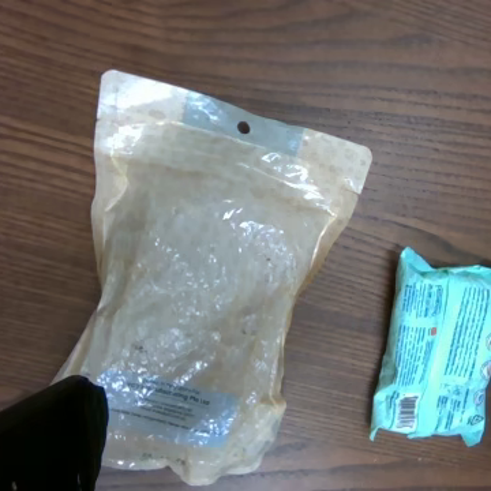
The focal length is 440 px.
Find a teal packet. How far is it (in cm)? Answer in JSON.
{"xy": [452, 299], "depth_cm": 27.5}
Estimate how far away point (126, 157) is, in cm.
24.7
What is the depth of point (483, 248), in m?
0.305
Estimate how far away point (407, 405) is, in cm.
28.8
